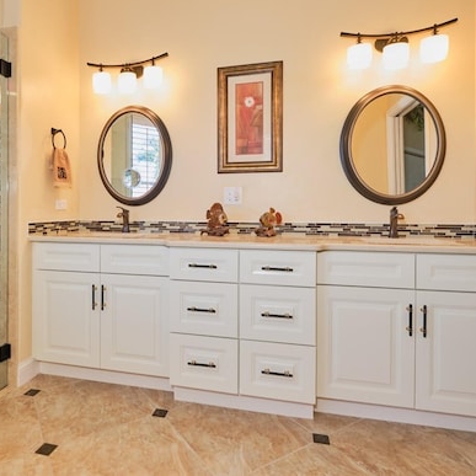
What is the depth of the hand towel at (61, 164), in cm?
264.6
